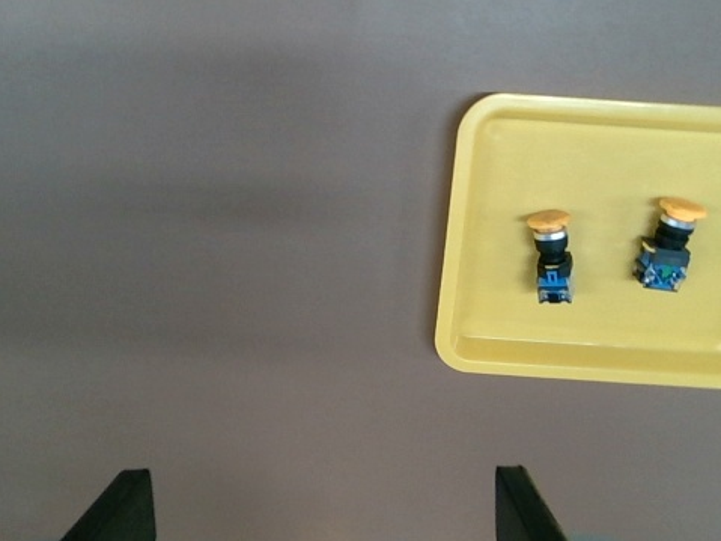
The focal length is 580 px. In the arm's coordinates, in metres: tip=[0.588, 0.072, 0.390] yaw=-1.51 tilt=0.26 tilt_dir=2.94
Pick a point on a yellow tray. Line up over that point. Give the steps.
Yellow tray: at (595, 158)
Going straight down, the gripper lands at: (376, 176)
Gap right in the image ~ 0.194 m
Gap up in the image ~ 0.017 m
Image right, in the arm's axes = (cos(yaw), sin(yaw)) = (cos(-1.51), sin(-1.51)) = (0.061, -0.998)
Image up, in the arm's axes = (-sin(yaw), cos(yaw)) = (0.998, 0.061)
Move = gap right * image right + gap up * image up = 0.194 * (0.061, -0.998) + 0.017 * (0.998, 0.061) = (0.029, -0.193) m
Target = tip + move = (0.588, 0.072) + (0.029, -0.193) = (0.617, -0.121) m
Length of the move = sqrt(0.029**2 + (-0.193)**2) = 0.195 m
Already lined up (within 0.02 m)? 0.195 >= 0.02, so no
